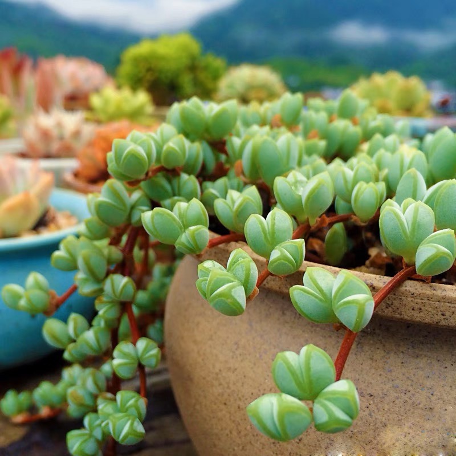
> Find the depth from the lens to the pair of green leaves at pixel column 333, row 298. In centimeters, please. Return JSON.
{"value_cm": 21}
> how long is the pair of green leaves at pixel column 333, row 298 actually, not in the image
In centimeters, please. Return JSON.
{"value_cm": 2}
